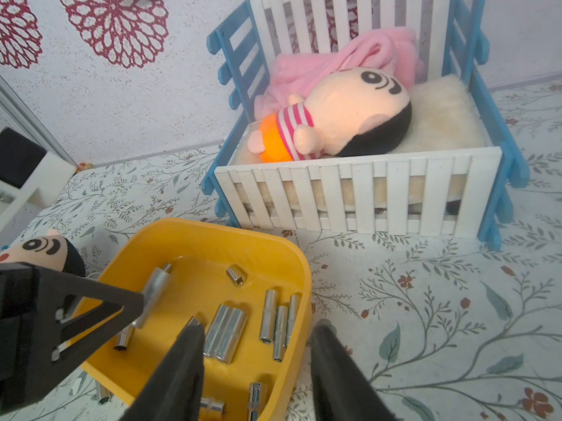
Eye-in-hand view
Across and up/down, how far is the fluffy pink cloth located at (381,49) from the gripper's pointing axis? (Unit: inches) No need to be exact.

right 6in, then up 3in

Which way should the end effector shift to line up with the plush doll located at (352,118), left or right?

right

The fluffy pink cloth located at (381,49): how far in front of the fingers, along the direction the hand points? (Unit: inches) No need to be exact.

about 12in

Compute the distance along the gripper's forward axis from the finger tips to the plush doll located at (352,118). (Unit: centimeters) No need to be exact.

about 22cm

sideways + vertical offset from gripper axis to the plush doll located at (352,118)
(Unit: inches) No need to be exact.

right 4in, then up 1in

